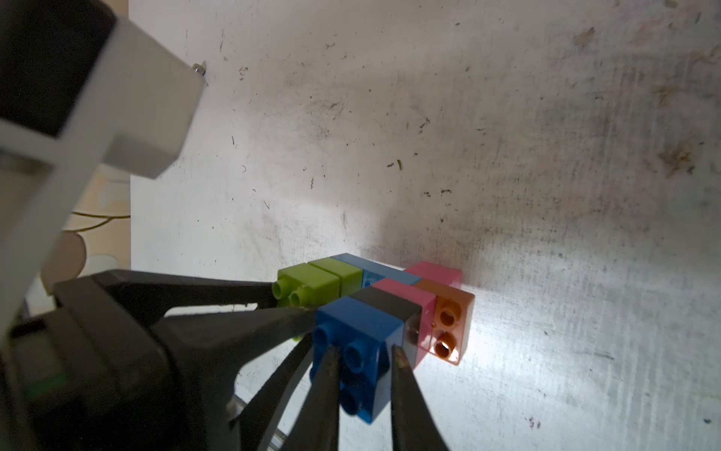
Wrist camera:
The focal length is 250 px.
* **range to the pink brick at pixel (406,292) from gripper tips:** 5 centimetres.
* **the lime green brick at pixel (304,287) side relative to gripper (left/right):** Left.
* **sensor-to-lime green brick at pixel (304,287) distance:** 15 centimetres.
